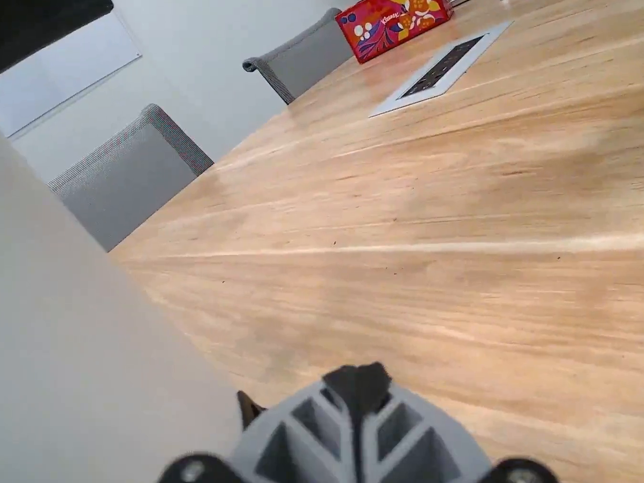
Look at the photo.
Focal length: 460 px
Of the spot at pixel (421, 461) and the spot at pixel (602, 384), the spot at pixel (421, 461) is higher.
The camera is 13.9 cm above the table.
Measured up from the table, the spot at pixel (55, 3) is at 24.9 cm.
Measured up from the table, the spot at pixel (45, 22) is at 24.0 cm.
